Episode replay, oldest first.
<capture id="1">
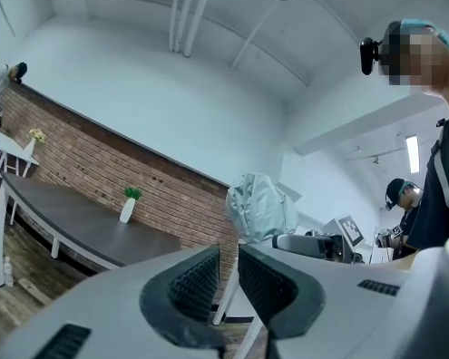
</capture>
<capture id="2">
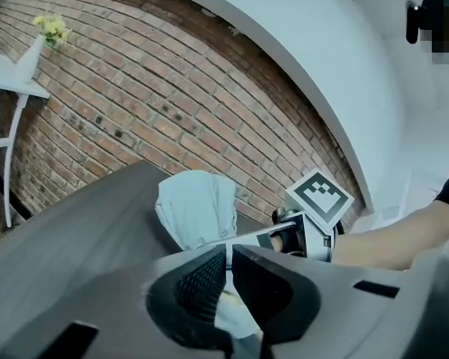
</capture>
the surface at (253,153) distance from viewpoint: 2.0 feet
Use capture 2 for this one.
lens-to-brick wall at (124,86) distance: 1.3 feet
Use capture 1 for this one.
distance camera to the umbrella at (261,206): 0.6 feet
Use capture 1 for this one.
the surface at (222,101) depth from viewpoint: 5.1 feet
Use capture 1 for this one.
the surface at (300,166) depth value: 5.0 feet
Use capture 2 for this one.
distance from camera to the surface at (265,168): 2.1 feet
